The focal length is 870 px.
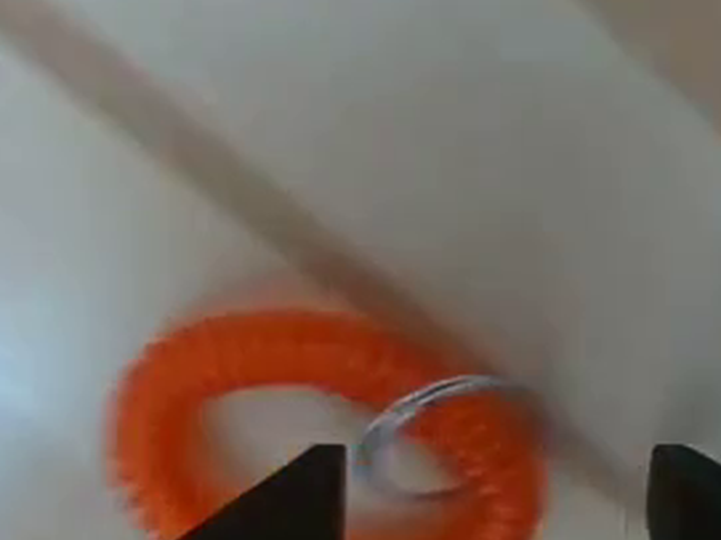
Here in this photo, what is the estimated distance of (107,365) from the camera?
117 millimetres

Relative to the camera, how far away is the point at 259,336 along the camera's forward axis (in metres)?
0.108

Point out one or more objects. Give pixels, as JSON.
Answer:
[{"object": "small metal ring", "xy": [440, 403]}, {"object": "orange coiled band", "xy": [163, 421]}]

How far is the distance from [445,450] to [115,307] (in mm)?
46

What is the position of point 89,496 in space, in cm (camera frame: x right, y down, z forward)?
(-3.9, 3.3, 12.7)

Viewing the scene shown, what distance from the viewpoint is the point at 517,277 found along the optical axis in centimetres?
10.3

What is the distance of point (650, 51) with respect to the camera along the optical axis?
0.091m

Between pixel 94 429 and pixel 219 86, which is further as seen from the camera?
pixel 94 429

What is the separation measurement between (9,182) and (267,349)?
0.037 metres

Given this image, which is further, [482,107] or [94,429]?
[94,429]

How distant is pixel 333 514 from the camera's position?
92 mm

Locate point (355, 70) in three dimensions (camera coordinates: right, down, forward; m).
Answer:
(0.000, -0.022, 0.096)

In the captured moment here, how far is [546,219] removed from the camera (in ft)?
0.328

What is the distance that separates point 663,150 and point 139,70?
59mm

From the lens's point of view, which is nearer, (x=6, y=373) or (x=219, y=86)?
(x=219, y=86)

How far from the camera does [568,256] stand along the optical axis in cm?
10.1

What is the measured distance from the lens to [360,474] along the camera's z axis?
0.118m

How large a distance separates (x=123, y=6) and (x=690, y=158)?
0.210 ft
